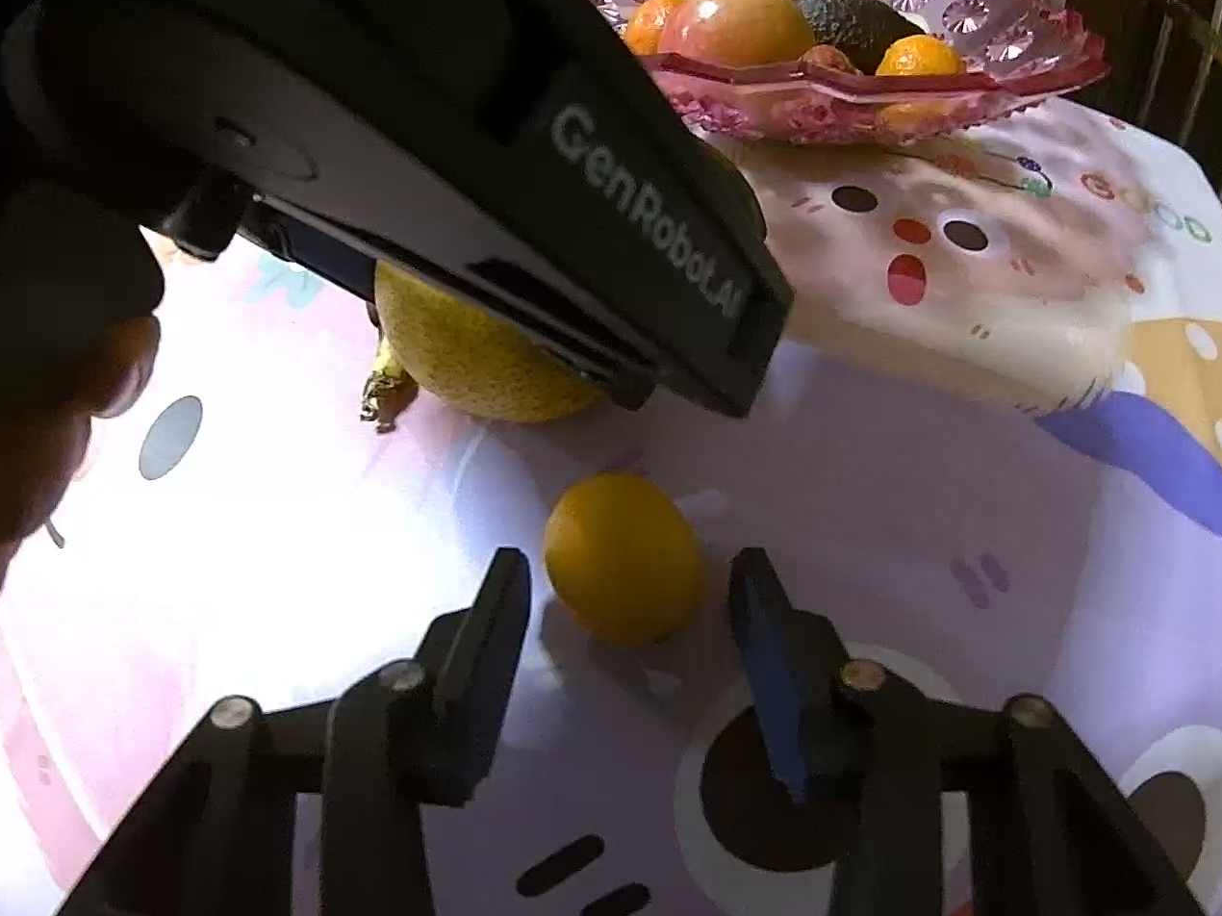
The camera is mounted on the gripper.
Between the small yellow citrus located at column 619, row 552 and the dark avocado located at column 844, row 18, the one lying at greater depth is the dark avocado.
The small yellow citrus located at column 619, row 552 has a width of 3.0 cm.
